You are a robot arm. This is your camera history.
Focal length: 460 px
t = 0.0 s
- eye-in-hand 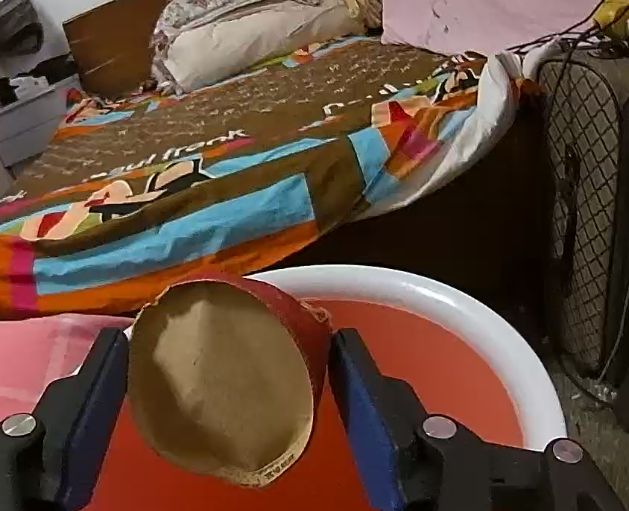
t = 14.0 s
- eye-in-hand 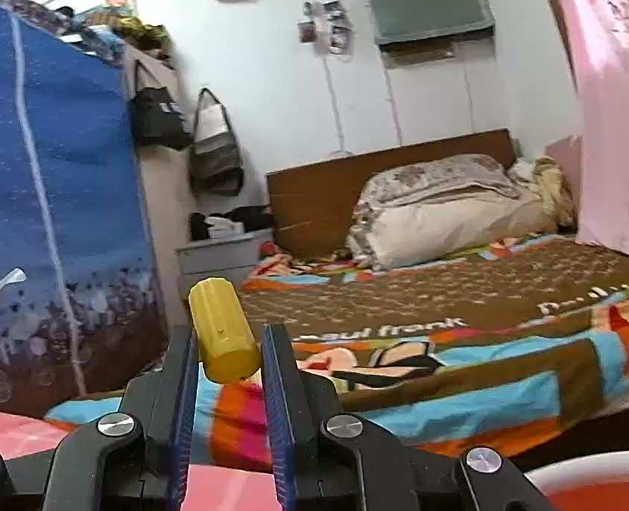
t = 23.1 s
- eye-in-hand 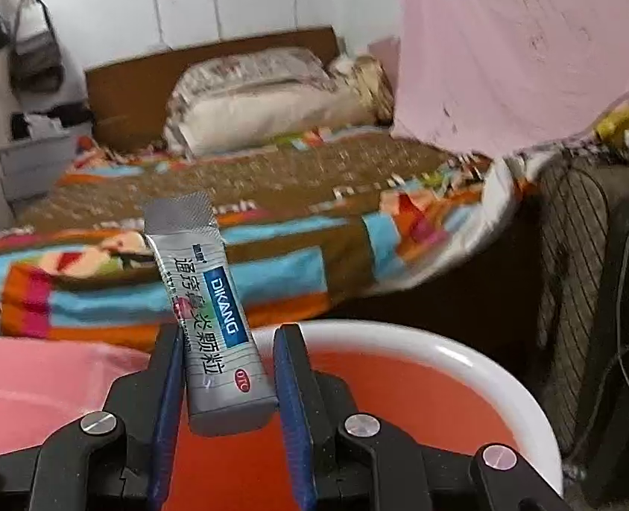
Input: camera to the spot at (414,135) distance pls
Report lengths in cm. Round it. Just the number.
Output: 158
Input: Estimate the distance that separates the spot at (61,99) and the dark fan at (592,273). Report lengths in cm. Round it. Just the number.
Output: 263
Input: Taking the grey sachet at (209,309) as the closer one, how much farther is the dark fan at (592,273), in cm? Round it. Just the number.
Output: 45
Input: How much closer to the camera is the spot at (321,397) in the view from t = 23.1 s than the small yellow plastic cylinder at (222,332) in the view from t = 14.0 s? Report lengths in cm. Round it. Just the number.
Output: 3
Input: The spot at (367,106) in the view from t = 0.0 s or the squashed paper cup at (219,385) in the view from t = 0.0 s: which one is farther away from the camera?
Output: spot at (367,106) in the view from t = 0.0 s
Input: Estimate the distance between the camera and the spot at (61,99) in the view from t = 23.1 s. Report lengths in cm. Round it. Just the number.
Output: 222
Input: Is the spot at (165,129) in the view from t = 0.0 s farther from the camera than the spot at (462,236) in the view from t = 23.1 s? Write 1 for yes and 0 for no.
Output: 1
